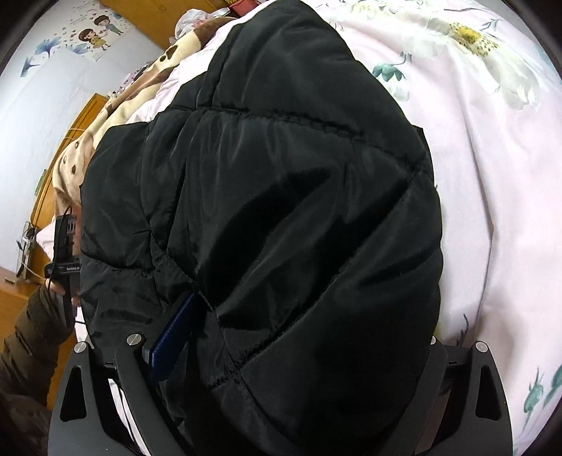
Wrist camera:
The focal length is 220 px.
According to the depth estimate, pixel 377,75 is 6in from the camera.
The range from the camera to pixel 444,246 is 4in.
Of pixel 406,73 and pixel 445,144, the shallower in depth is pixel 445,144.
